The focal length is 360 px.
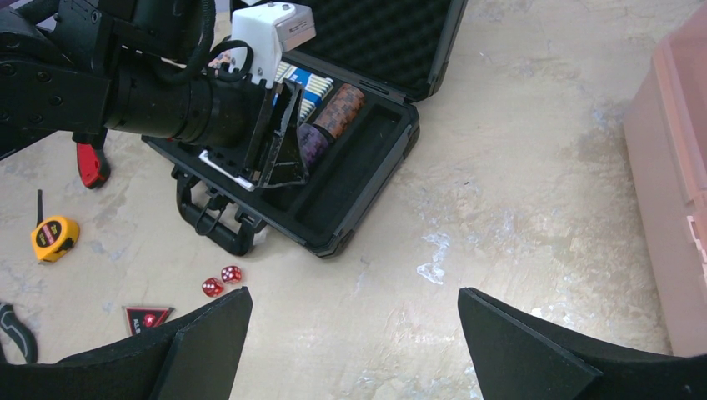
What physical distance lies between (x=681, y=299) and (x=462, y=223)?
204 mm

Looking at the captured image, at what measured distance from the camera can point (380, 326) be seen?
39.7 cm

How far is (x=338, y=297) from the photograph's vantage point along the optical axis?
0.416m

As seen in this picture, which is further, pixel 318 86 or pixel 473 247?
pixel 318 86

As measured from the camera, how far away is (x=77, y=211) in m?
0.538

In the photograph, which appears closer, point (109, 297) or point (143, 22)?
point (143, 22)

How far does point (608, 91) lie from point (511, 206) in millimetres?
202

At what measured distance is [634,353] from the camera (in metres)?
0.075

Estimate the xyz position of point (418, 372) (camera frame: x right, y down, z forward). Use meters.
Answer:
(0.061, 0.173, 0.372)

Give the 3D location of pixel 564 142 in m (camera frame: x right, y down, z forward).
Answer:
(0.249, -0.075, 0.436)

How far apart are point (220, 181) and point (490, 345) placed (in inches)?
15.77

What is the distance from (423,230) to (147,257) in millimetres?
368

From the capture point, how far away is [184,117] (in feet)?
0.895

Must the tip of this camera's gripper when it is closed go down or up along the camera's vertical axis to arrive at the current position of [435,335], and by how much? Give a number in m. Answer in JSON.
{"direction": "down", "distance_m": 0.103}

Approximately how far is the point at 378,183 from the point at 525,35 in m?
0.315

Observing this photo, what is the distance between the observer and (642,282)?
1.194 feet

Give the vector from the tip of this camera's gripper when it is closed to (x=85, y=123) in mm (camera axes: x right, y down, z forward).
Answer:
(-159, -83, 64)

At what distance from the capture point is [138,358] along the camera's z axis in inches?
2.80

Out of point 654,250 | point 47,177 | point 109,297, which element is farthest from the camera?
point 47,177

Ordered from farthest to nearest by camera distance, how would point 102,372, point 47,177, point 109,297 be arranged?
point 47,177 → point 109,297 → point 102,372

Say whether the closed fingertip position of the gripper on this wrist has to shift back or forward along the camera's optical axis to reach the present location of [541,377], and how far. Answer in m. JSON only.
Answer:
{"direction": "back", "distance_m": 0.065}

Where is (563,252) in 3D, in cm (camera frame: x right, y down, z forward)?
(22.0, 5.3, 38.9)

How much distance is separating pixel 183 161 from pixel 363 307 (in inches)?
11.62

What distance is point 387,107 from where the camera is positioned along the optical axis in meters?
0.441

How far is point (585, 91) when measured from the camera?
1.499 ft

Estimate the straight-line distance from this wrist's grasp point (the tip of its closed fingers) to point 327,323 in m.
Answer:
0.282

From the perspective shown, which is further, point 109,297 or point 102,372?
point 109,297
